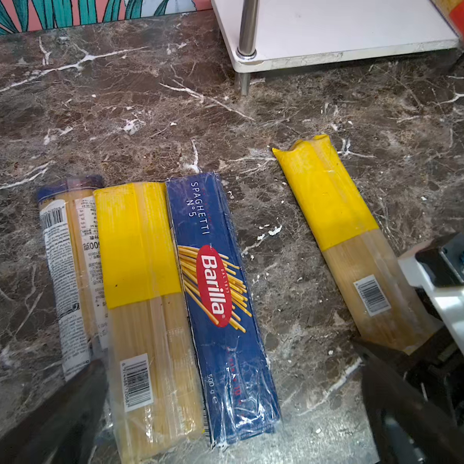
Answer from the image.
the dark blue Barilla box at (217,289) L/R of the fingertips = Left
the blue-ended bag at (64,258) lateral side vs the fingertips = Left
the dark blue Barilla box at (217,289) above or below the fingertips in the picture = Above
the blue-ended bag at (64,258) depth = 0.278 m
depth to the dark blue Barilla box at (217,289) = 0.276 m
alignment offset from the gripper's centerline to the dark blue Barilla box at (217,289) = Left by 0.013 m / down by 0.093 m
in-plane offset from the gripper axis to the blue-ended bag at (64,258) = Left by 0.176 m / down by 0.067 m
